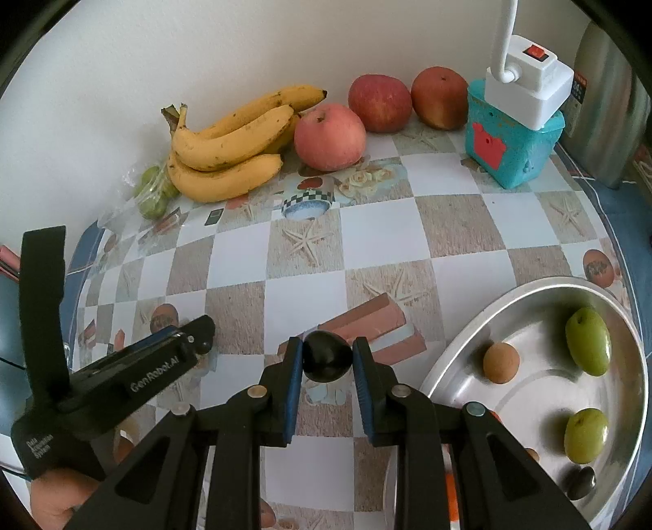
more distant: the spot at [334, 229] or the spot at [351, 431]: the spot at [334, 229]
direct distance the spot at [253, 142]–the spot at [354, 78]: 0.17 meters
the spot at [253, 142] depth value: 0.22 meters
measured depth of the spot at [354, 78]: 0.25 meters
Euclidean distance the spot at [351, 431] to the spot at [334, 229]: 0.16 meters
